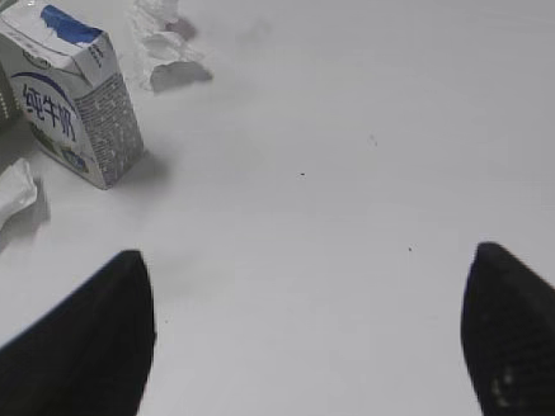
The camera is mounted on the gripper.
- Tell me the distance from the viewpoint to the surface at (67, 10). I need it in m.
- Approximately 0.535 meters.
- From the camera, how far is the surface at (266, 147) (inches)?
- Approximately 16.9 inches.
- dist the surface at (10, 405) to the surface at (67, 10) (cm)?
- Approximately 52.1 centimeters.
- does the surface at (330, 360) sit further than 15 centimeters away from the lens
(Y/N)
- Y.
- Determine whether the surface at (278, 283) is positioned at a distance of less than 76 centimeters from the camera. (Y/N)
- Y.
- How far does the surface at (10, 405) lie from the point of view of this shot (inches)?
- Approximately 2.9 inches.
